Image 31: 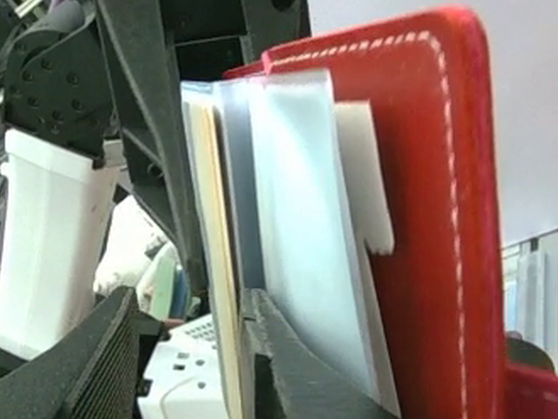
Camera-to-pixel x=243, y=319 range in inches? about 5.3 in
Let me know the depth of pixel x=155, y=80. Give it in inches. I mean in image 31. about 8.2 in
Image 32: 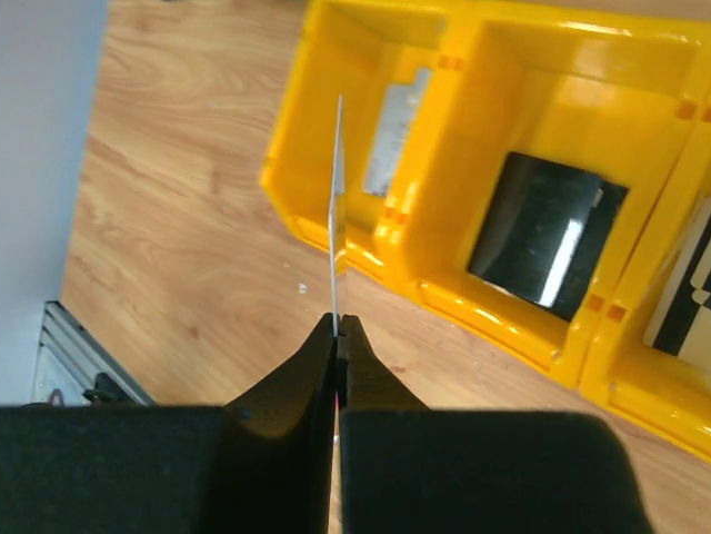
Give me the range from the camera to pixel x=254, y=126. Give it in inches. about 18.5 in
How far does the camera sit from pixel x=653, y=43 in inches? about 8.0 in
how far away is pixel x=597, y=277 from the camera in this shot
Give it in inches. about 8.3 in
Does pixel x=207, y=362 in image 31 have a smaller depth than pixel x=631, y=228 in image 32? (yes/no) no
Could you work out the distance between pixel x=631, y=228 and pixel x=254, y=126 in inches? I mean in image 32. about 14.3 in
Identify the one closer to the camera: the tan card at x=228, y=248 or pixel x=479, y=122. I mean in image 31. pixel x=479, y=122
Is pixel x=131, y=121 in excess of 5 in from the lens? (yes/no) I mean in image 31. yes
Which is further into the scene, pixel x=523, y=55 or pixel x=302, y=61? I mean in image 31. pixel x=523, y=55
